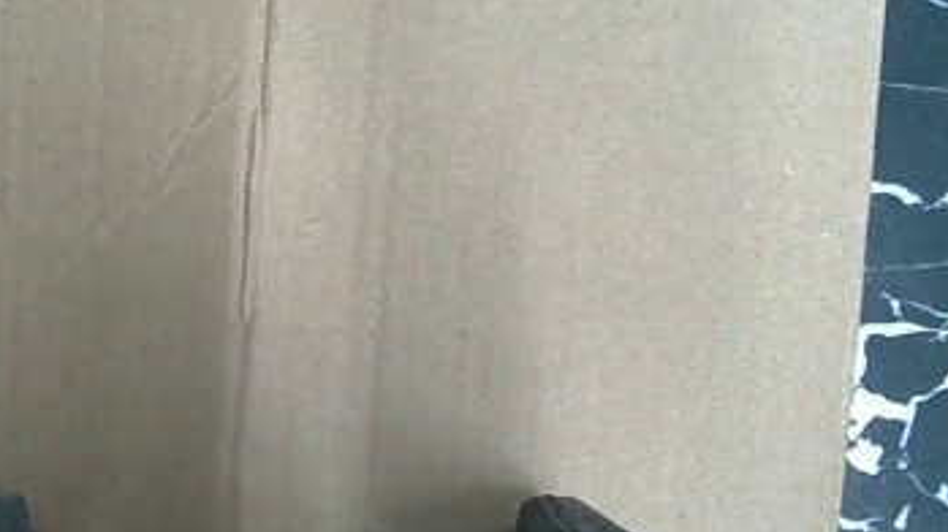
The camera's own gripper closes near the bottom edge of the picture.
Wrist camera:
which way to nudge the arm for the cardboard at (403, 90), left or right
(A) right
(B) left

A

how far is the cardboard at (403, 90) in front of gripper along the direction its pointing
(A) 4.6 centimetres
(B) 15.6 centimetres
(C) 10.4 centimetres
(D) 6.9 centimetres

A

